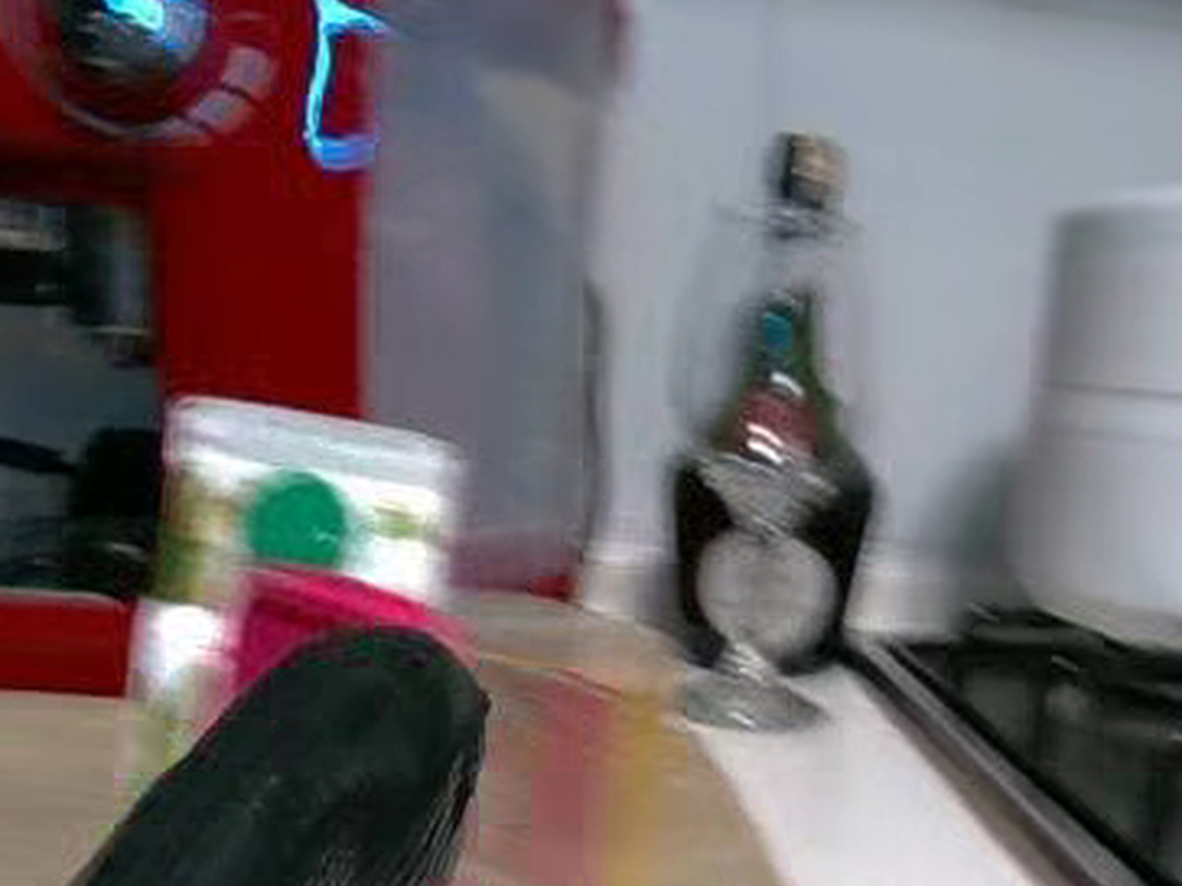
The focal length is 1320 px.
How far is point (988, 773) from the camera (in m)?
0.453
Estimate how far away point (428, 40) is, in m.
0.428
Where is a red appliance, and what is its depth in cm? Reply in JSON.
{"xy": [340, 92], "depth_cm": 42.3}
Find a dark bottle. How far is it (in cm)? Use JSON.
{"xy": [773, 405], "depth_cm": 57.6}
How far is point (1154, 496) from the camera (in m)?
0.502
